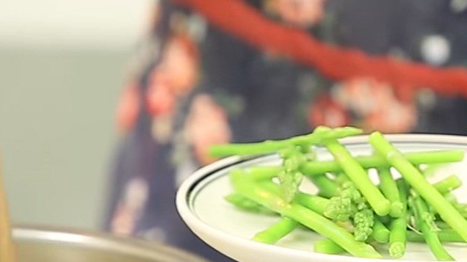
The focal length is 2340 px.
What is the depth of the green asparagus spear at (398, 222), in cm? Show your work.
Edge pixels: (401, 181), (397, 258)
Real size ≈ 4.4 cm
Size in the image = sqrt((401 - 397)^2 + (258 - 181)^2) = 77 px
Distance = focal length * real size / size in the image = 2340 * 4.4 / 77 = 133.7 cm
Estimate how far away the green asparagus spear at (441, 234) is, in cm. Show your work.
Edge pixels: (407, 237), (459, 236)
Real size ≈ 3.0 cm
Size in the image = sqrt((459 - 407)^2 + (237 - 236)^2) = 52 px
Distance = focal length * real size / size in the image = 2340 * 3.0 / 52 = 135.0 cm
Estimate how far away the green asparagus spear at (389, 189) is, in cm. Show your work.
Edge pixels: (382, 167), (399, 217)
Real size ≈ 3.1 cm
Size in the image = sqrt((399 - 382)^2 + (217 - 167)^2) = 53 px
Distance = focal length * real size / size in the image = 2340 * 3.1 / 53 = 136.9 cm
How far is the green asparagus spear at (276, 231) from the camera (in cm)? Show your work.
Edge pixels: (259, 242), (294, 221)
Real size ≈ 2.3 cm
Size in the image = sqrt((294 - 259)^2 + (242 - 221)^2) = 41 px
Distance = focal length * real size / size in the image = 2340 * 2.3 / 41 = 131.3 cm
